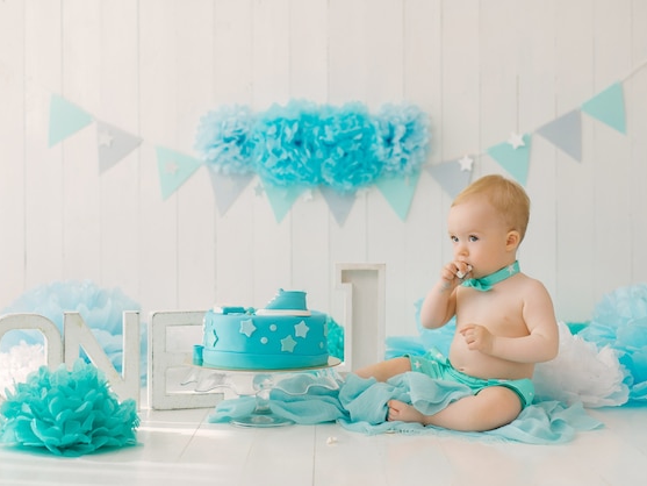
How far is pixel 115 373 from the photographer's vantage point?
211cm

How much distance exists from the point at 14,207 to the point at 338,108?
1226 millimetres

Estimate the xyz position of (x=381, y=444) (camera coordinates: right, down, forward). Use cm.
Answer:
(12, 42, 176)

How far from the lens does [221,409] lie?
6.62 feet

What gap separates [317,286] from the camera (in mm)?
3049

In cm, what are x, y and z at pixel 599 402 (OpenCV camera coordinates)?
(73, 42, 223)

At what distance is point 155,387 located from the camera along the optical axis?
2127 millimetres

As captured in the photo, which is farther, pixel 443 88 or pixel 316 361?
pixel 443 88

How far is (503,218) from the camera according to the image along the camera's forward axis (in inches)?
82.7

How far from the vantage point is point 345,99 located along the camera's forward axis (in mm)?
3048

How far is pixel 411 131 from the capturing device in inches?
117

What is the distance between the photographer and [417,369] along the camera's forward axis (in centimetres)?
218

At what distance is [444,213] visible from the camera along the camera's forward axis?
9.96ft

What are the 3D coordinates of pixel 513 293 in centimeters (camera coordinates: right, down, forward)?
(47, 13, 209)

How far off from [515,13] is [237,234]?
50.4 inches

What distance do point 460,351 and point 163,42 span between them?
1665 mm

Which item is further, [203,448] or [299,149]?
[299,149]

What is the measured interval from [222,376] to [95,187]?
1.19 metres

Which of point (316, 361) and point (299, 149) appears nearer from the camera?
point (316, 361)

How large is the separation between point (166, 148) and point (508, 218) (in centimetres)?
143

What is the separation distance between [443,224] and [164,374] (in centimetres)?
129
